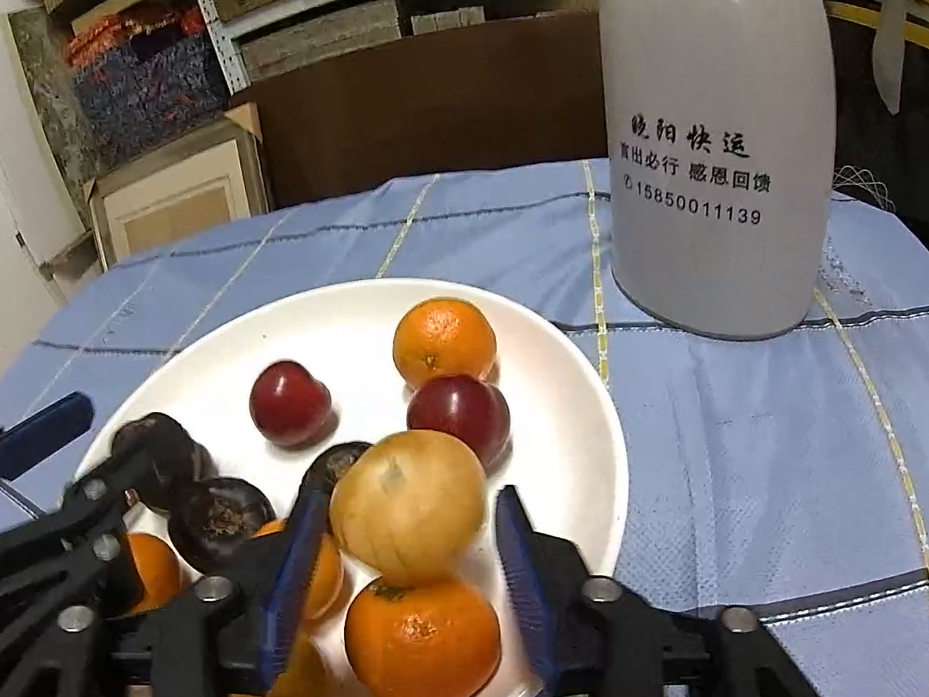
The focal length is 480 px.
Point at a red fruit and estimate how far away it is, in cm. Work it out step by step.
Location: (288, 403)
Edges: (258, 375), (318, 435)
Size in the image = sqrt((318 - 258)^2 + (435 - 375)^2) = 85 px
True size ≈ 3.9 cm
Distance = focal length * true size / size in the image = 480 * 3.9 / 85 = 22.0 cm
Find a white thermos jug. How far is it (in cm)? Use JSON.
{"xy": [717, 44], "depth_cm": 13.4}
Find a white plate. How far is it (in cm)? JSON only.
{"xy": [565, 463], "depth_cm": 17.3}
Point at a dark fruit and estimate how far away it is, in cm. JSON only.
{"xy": [214, 515], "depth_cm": 16.9}
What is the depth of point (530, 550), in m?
0.084
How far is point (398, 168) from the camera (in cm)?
98.7
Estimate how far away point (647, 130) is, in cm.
18.6
